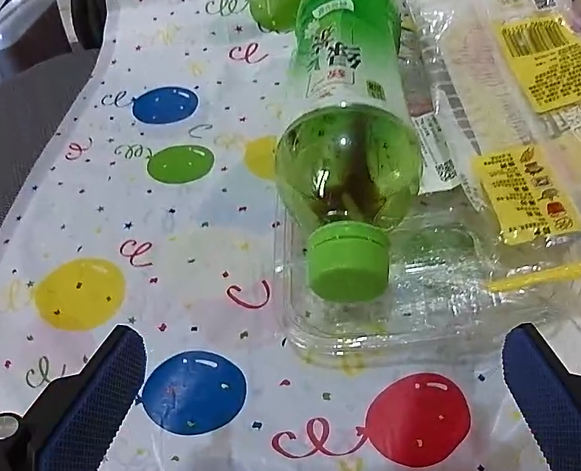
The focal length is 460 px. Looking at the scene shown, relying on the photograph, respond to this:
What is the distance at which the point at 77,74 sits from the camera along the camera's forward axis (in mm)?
342

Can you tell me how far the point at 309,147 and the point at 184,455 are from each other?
13.5 centimetres

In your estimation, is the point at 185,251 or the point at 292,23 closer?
the point at 185,251

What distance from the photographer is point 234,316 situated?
201 millimetres

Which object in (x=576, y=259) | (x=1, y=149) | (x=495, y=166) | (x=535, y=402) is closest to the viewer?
(x=535, y=402)

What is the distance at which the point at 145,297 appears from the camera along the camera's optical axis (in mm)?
212

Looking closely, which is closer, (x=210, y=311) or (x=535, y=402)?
(x=535, y=402)

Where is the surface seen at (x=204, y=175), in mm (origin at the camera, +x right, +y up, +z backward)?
(-51, 35, -262)

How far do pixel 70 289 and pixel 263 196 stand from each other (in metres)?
0.115

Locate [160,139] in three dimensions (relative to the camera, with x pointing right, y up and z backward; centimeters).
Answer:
(-8.7, 6.3, -28.9)

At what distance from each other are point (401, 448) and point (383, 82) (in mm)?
154

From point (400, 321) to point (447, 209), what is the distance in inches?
2.64

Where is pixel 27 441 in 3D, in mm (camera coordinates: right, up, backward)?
(-50, -39, -69)

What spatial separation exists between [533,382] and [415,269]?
0.109 metres

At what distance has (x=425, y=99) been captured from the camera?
218 millimetres

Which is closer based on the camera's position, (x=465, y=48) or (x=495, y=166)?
(x=495, y=166)

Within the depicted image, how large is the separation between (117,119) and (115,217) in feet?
0.321

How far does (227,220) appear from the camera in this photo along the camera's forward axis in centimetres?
23.6

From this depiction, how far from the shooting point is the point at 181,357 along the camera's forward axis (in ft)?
0.626

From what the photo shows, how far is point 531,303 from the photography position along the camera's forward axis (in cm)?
18.5

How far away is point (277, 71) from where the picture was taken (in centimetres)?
32.3

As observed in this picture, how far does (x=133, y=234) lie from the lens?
0.777 feet

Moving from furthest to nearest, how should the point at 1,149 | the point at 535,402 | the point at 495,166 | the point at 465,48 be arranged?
the point at 1,149, the point at 465,48, the point at 495,166, the point at 535,402
